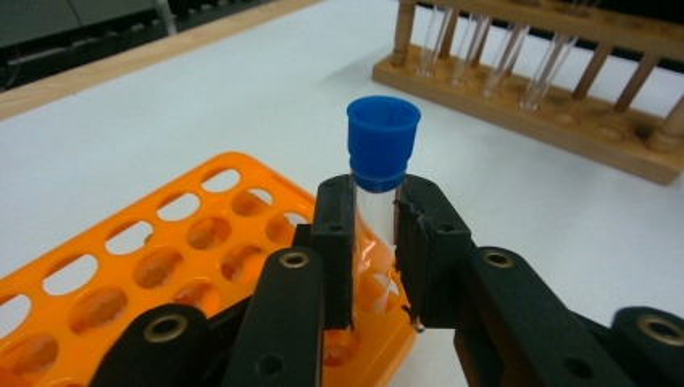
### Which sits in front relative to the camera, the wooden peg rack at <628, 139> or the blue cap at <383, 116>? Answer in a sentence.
Between the blue cap at <383, 116> and the wooden peg rack at <628, 139>, the nearer to the camera turns out to be the blue cap.

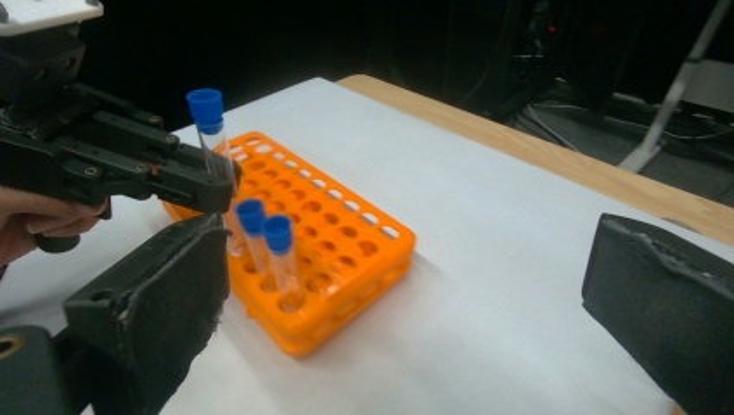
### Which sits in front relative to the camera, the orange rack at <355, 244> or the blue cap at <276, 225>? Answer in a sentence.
Between the blue cap at <276, 225> and the orange rack at <355, 244>, the nearer to the camera turns out to be the blue cap.

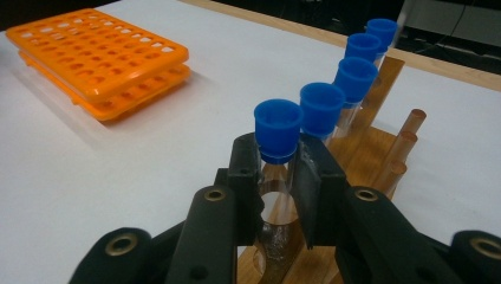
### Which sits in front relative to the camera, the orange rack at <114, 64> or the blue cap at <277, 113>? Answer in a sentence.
Between the blue cap at <277, 113> and the orange rack at <114, 64>, the nearer to the camera turns out to be the blue cap.

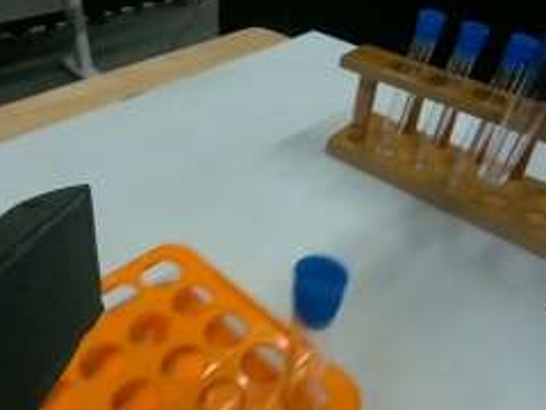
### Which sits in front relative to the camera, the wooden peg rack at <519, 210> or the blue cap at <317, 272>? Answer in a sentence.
Between the blue cap at <317, 272> and the wooden peg rack at <519, 210>, the nearer to the camera turns out to be the blue cap.

